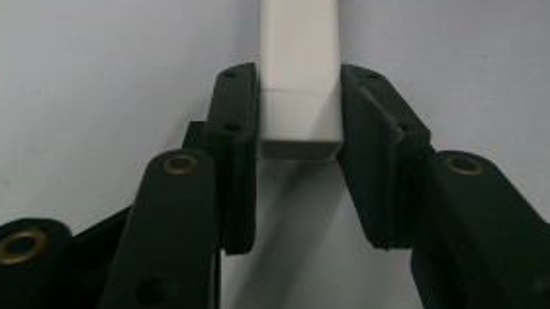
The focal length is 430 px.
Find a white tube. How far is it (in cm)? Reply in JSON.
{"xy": [300, 122], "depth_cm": 8.9}
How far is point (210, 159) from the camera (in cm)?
7.3
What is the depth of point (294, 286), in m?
0.099
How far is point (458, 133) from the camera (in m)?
0.117
